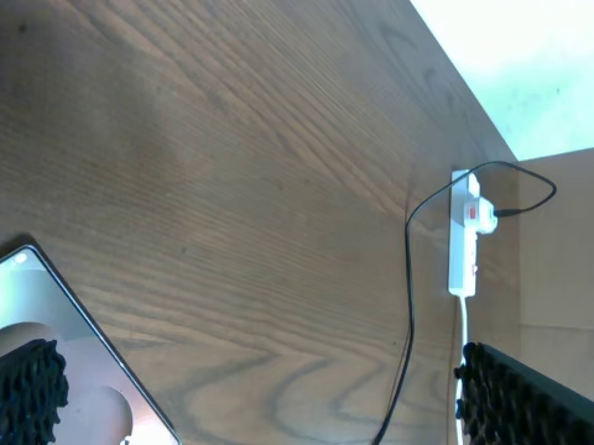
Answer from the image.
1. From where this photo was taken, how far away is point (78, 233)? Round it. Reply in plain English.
I'd estimate 23 centimetres.
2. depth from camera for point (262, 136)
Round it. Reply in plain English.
Maybe 35 centimetres.
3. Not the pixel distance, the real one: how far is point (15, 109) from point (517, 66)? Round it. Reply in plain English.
80 centimetres
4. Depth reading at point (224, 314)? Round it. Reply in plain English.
I'd say 30 centimetres.
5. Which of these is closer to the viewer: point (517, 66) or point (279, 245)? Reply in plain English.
Point (279, 245) is nearer the lens.
